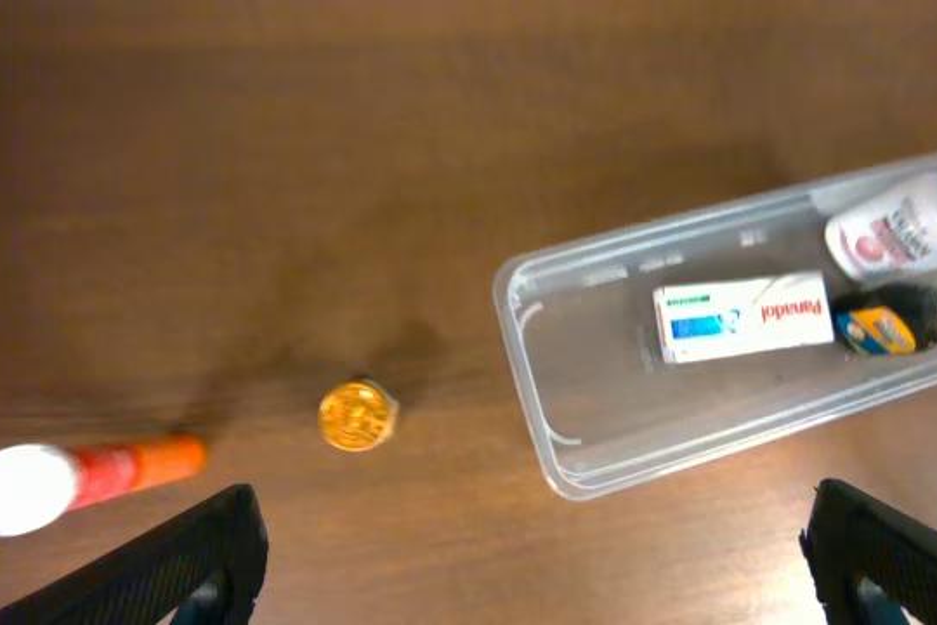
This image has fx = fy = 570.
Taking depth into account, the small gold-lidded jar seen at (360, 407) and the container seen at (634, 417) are 7.4 inches apart.
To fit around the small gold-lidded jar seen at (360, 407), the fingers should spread 1.7 inches.
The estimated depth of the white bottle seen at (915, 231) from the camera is 14.2 inches.
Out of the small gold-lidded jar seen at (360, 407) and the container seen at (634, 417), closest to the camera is the small gold-lidded jar.
